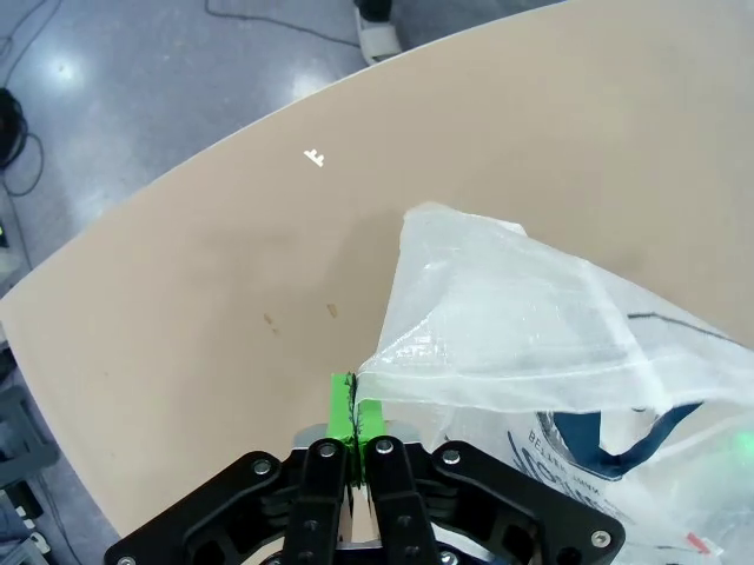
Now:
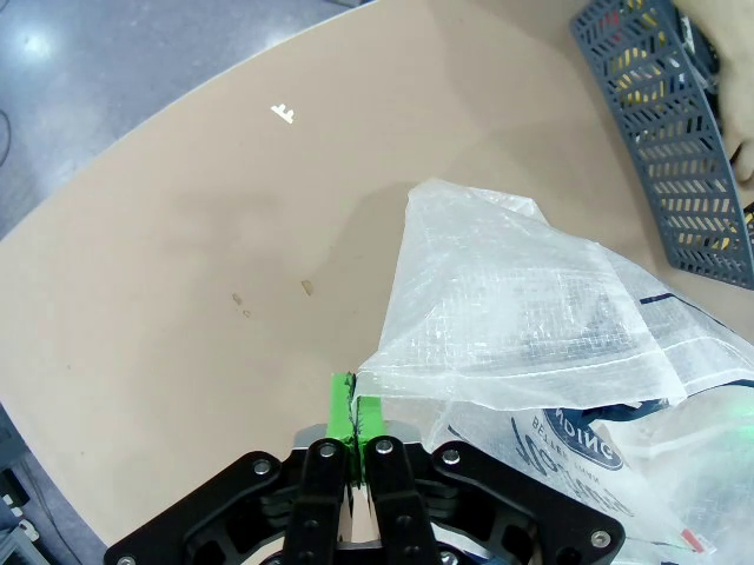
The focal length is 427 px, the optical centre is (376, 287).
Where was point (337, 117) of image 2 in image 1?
[358, 162]
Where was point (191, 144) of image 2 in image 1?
[230, 182]
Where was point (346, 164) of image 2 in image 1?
[366, 204]
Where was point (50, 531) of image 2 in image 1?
[61, 545]
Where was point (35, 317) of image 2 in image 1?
[78, 329]
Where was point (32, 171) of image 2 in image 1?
[64, 195]
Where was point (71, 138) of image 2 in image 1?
[103, 166]
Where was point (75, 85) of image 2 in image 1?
[108, 115]
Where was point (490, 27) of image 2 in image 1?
[494, 80]
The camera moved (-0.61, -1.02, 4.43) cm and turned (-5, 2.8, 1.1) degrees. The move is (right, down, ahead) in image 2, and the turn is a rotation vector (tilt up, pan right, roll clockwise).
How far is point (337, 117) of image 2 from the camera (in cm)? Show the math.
In image 1: (358, 162)
Lens distortion: too large to triangulate
Depth ≈ 31.6 cm
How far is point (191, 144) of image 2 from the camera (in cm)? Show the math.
In image 1: (230, 182)
Lens distortion: too large to triangulate
Depth ≈ 30.9 cm
